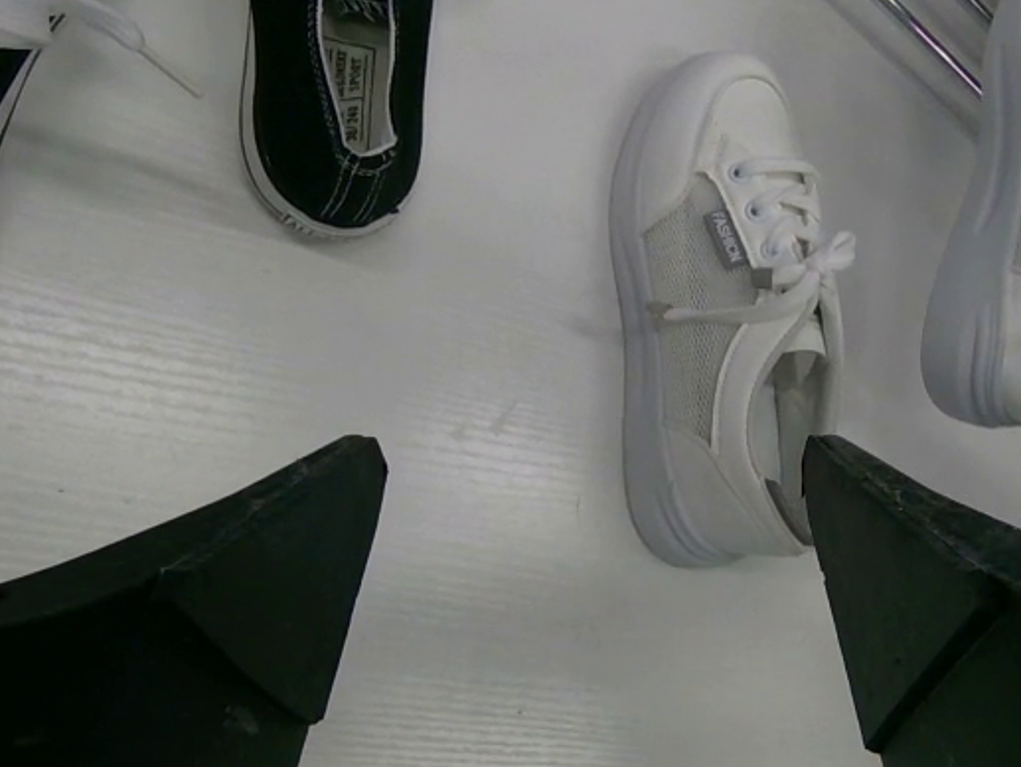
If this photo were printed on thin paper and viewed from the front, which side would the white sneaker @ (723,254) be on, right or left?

right

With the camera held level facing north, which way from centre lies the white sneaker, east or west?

east

